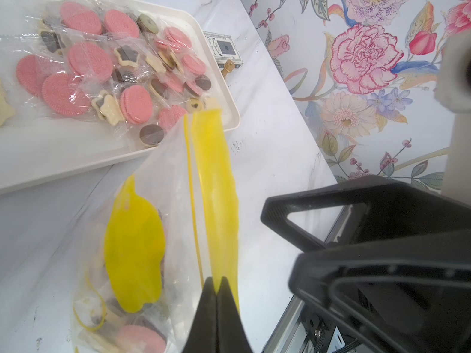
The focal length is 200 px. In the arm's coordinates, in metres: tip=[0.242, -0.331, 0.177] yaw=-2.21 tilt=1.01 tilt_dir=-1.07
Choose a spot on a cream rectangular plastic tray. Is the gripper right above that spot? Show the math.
Cream rectangular plastic tray: at (26, 149)
Going straight down, the gripper lands at: (134, 277)
Error right in the picture ~ -0.120 m
Error up in the picture ~ 0.109 m
Picture right, in the arm's axes = (cos(yaw), sin(yaw)) = (cos(-2.21), sin(-2.21)) = (-0.597, -0.803)
Picture up, in the arm's axes = (-sin(yaw), cos(yaw)) = (0.803, -0.597)
Move = error right * picture right + error up * picture up = -0.120 * (-0.597, -0.803) + 0.109 * (0.803, -0.597) = (0.159, 0.031) m
Target = tip + move = (0.242, -0.331) + (0.159, 0.031) = (0.401, -0.300) m
Distance to move = sqrt(0.159**2 + 0.031**2) = 0.162 m
Lined up (within 0.02 m)? 0.162 >= 0.02, so no
